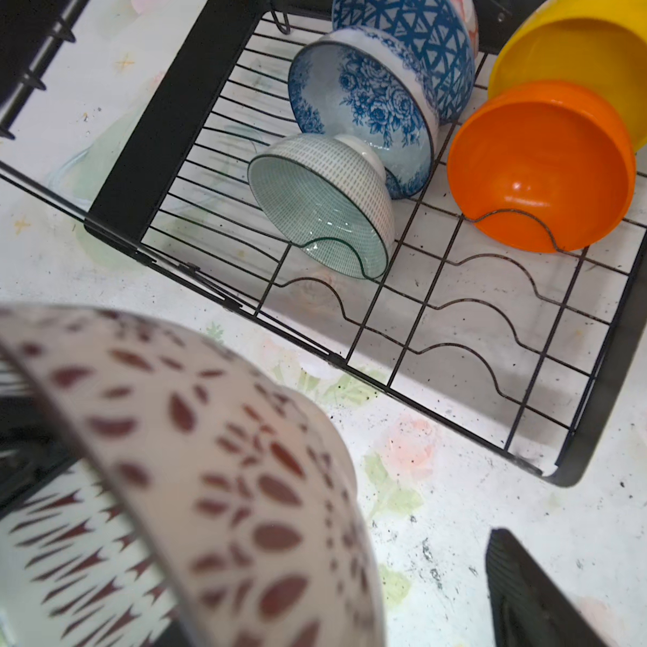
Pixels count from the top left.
Q: Which direction, right or left, would a robot push the glossy plain orange bowl at pixel <543, 156> to get it to the blue geometric bowl at pixel <424, 23>?
A: Left.
Q: Going by the photo, to move the plain yellow bowl at pixel <593, 43> to where the finely gridded mint green bowl at pixel <330, 214> is, would you go right or left?
A: Left.
Q: Would a 4.5 inches forward shift leave the gripper's fingertips beyond the glossy plain orange bowl at pixel <543, 156>? True or false?
A: False.
